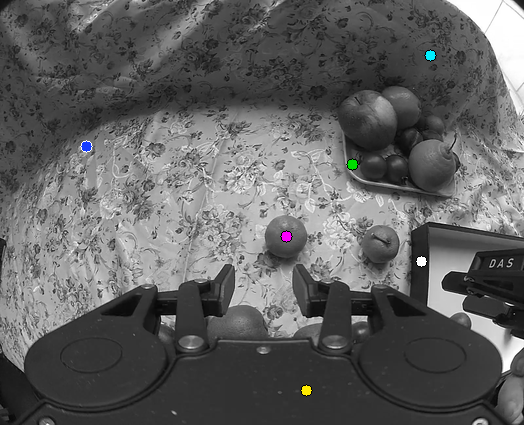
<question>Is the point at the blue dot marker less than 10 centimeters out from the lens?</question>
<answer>Nope</answer>
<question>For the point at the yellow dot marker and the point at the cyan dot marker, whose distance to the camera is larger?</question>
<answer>The point at the cyan dot marker</answer>
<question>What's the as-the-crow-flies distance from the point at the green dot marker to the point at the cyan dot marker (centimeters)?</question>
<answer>21.3 centimeters</answer>
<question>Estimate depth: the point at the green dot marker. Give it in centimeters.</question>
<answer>29.7 centimeters</answer>
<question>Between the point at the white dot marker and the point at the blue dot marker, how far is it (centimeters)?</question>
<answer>50.9 centimeters</answer>
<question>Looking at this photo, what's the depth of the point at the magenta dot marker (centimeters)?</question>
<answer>23.6 centimeters</answer>
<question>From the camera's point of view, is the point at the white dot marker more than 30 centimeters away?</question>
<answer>Nope</answer>
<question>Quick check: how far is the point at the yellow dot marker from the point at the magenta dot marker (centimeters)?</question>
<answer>19.3 centimeters</answer>
